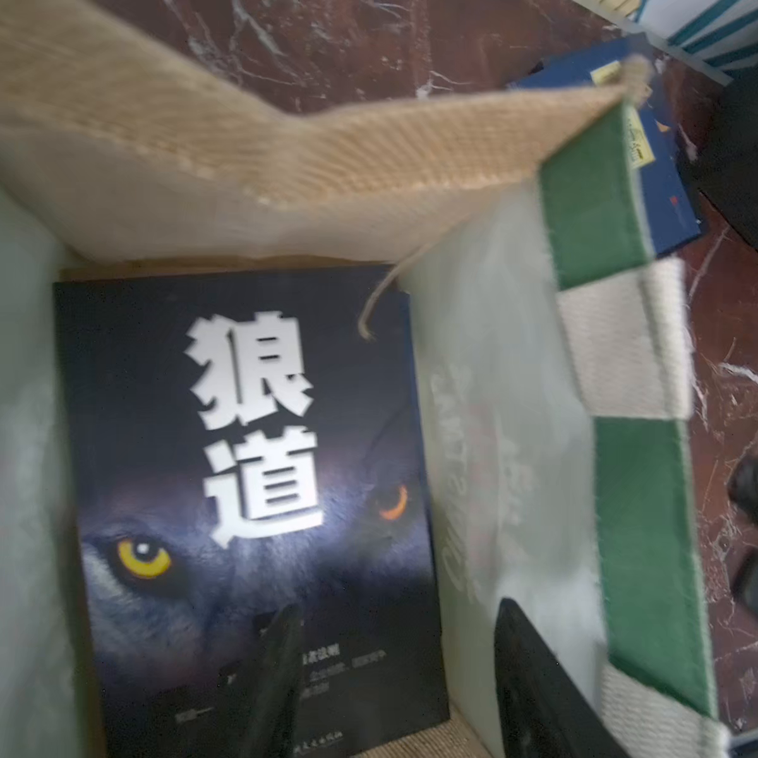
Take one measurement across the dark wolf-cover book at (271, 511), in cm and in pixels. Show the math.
Real size ≈ 14.8 cm
Edge pixels: (78, 532), (427, 496)
Size in pixels = √((427 - 78)² + (532 - 496)²) = 351 px
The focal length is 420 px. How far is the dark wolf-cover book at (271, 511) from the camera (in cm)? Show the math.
Distance = focal length × real size / size in pixels = 420 × 14.8 / 351 = 17.7 cm
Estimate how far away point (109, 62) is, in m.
0.08
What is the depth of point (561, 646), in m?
0.16
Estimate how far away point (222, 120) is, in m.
0.09
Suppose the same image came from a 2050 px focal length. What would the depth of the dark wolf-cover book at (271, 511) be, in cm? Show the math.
Distance = focal length × real size / size in pixels = 2050 × 14.8 / 351 = 86.4 cm
